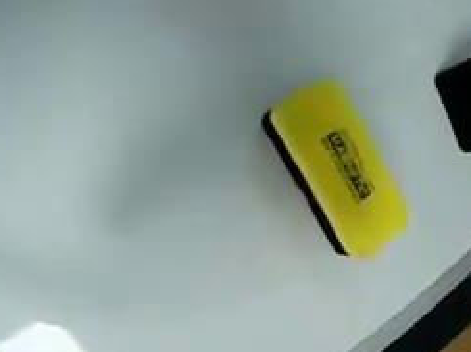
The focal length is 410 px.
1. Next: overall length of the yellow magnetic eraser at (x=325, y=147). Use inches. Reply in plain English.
Measured end to end, the yellow magnetic eraser at (x=325, y=147) is approximately 4.4 in.
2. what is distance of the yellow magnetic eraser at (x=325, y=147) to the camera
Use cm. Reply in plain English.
From where the picture was taken, the yellow magnetic eraser at (x=325, y=147) is about 24.2 cm away.
